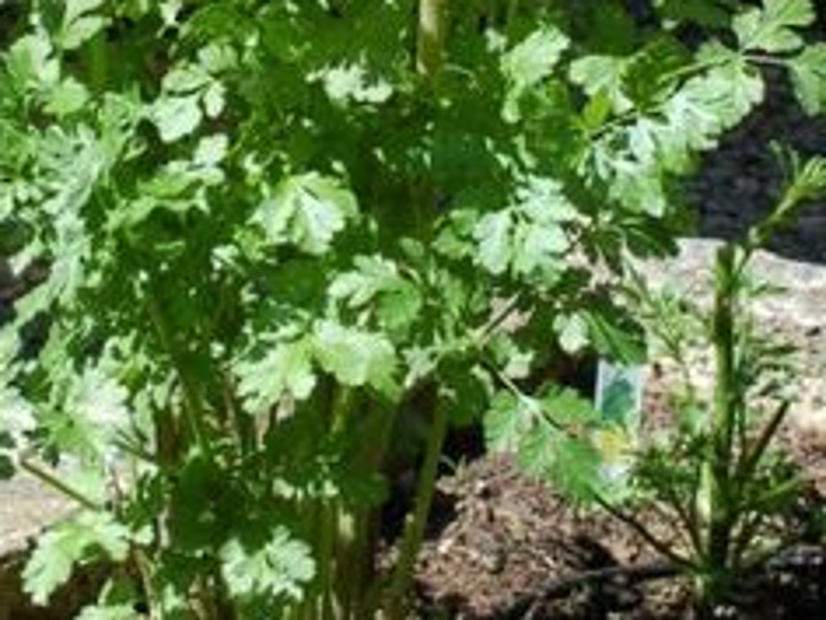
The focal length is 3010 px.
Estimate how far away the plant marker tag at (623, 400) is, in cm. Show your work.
Opposite edges: (620, 363), (620, 430)
True size ≈ 6.3 cm
Apparent size = 430 - 363 = 67 px
Depth = focal length * true size / apparent size = 3010 * 6.3 / 67 = 283.0 cm
